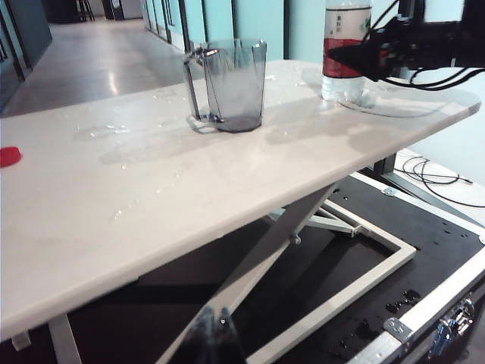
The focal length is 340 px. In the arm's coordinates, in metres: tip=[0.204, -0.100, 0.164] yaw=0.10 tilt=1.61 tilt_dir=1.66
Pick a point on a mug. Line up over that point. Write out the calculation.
Mug: at (226, 83)
Where the gripper would land: below the picture
Error right in the picture ~ -0.020 m
Error up in the picture ~ 0.354 m
Picture right, in the arm's axes = (cos(yaw), sin(yaw)) = (cos(0.10), sin(0.10)) = (0.995, 0.100)
Picture up, in the arm's axes = (-sin(yaw), cos(yaw)) = (-0.100, 0.995)
Move = error right * picture right + error up * picture up = -0.020 * (0.995, 0.100) + 0.354 * (-0.100, 0.995) = (-0.055, 0.350) m
Goal = tip + move = (0.204, -0.100) + (-0.055, 0.350) = (0.149, 0.250) m
Distance to move = sqrt((-0.055)**2 + 0.350**2) = 0.354 m
Lined up already (within 0.02 m)? 0.354 >= 0.02, so no
